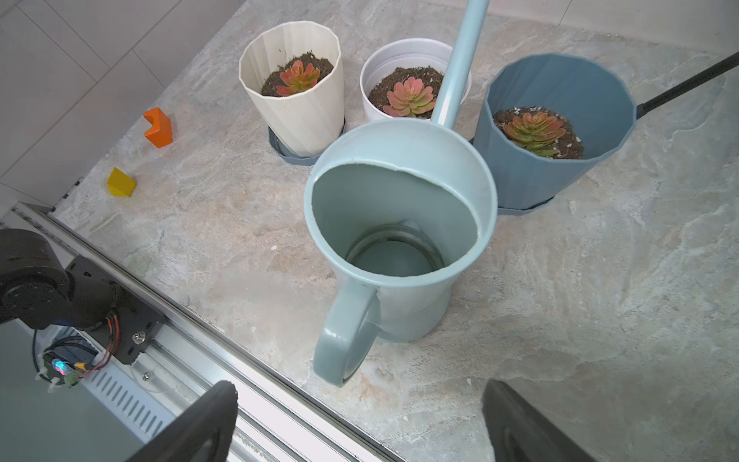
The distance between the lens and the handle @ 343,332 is 5.5 inches.
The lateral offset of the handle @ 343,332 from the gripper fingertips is 0.4 inches to the left.
